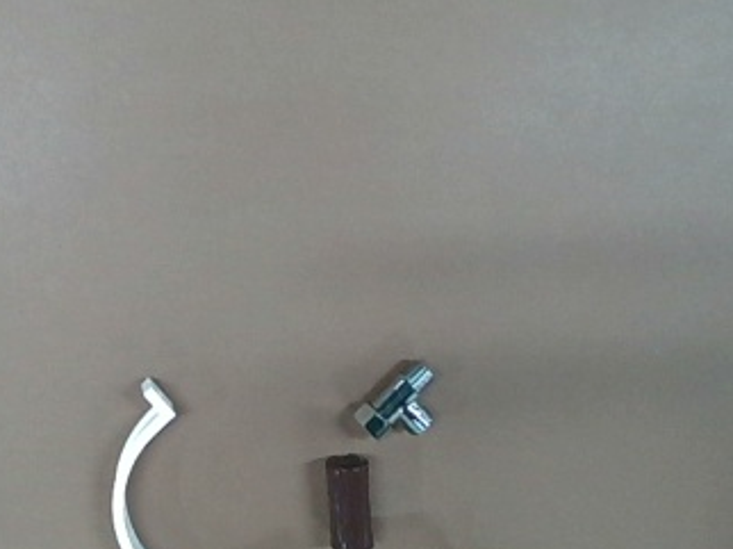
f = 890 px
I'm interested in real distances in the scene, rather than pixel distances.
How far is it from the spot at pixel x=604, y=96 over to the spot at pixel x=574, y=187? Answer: 64 mm
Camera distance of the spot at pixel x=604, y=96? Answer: 623 mm
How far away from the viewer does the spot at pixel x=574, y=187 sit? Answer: 625 mm
